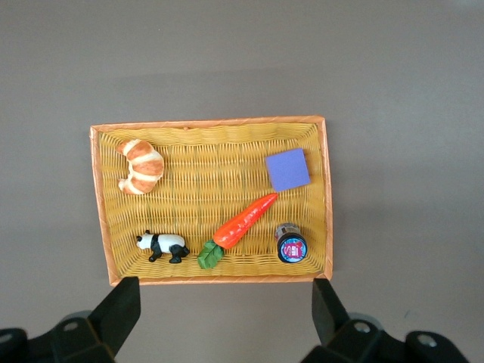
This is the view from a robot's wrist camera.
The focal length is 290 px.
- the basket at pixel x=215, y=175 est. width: 0.28 meters.
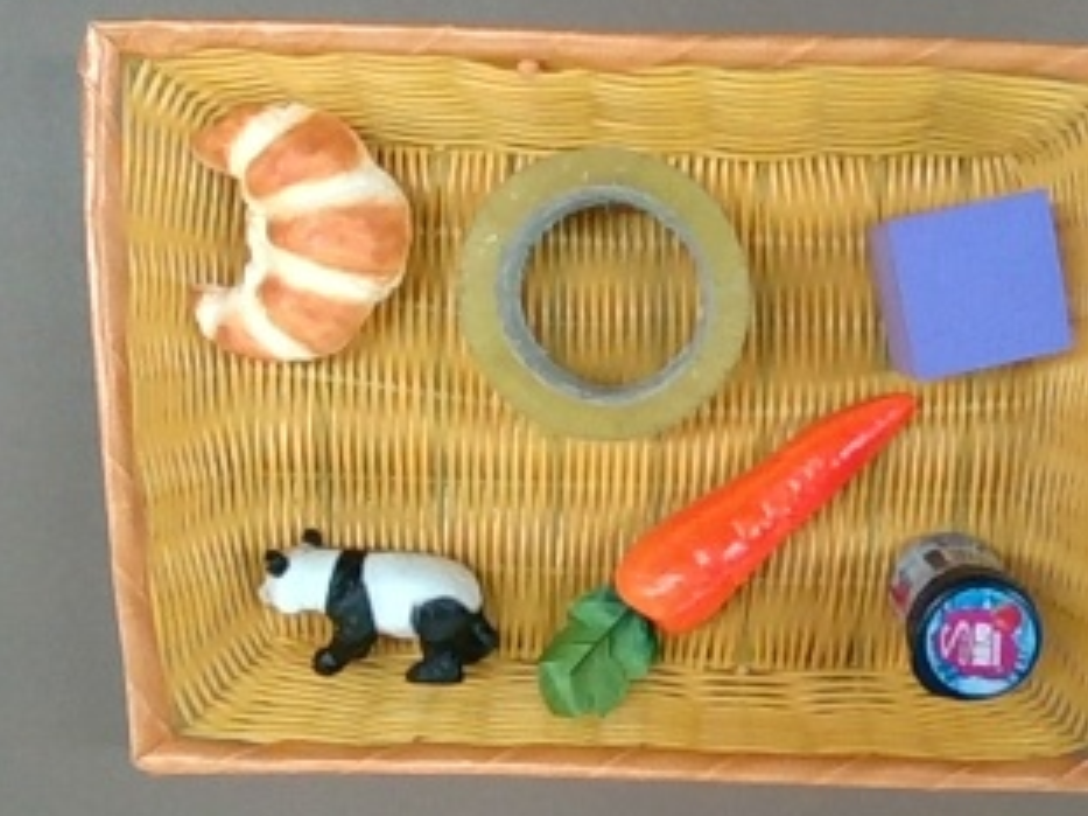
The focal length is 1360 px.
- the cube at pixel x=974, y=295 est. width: 0.07 meters.
